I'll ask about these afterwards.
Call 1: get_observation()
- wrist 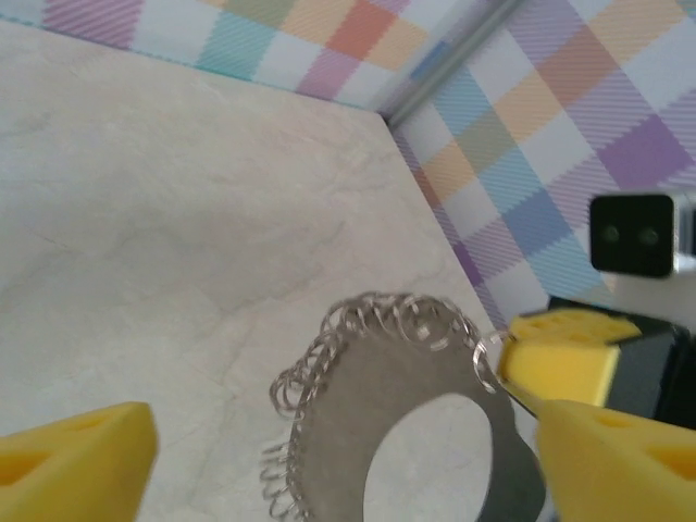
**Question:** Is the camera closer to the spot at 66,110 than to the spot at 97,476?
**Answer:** Nope.

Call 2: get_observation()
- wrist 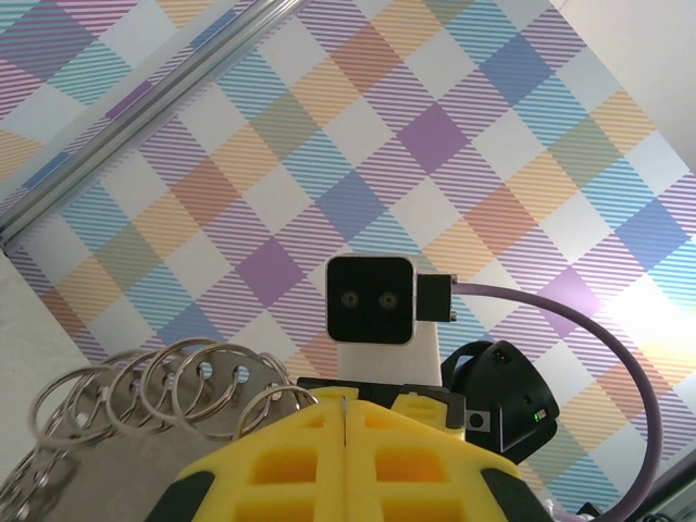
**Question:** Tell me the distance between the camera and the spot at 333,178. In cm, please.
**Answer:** Approx. 71.7 centimeters.

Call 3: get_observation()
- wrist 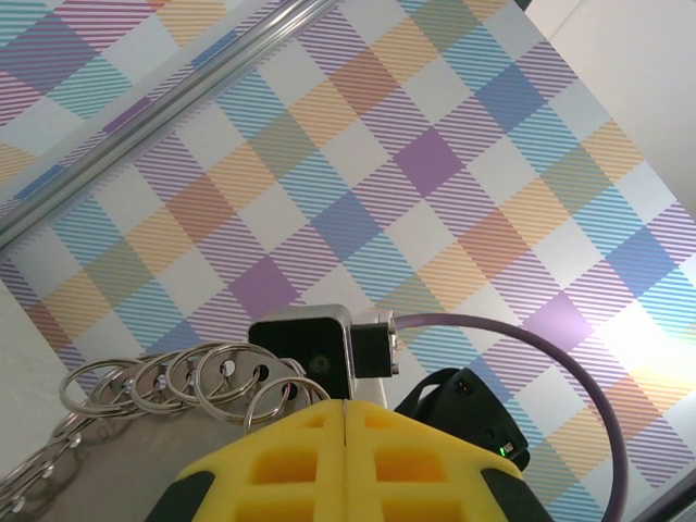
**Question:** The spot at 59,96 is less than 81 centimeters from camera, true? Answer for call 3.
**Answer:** Yep.

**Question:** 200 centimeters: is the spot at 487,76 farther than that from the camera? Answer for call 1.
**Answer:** Nope.

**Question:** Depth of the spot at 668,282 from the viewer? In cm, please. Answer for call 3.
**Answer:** Approx. 70.7 centimeters.

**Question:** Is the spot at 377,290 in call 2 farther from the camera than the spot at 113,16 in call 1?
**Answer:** Nope.

